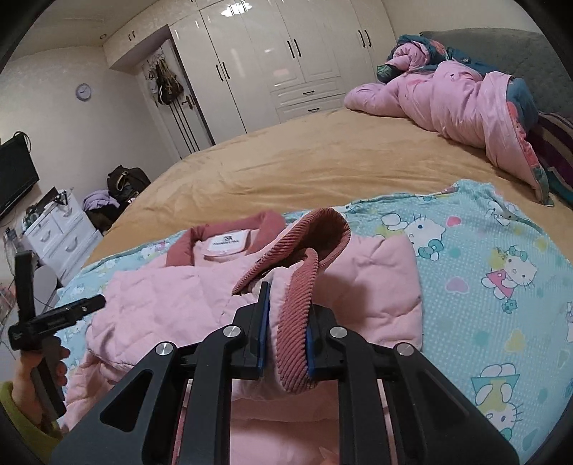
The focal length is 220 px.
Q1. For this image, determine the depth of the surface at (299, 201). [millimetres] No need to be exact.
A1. 469 mm

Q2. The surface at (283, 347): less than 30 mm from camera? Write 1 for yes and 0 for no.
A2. 0

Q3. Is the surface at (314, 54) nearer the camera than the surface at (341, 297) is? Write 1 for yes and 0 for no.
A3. 0

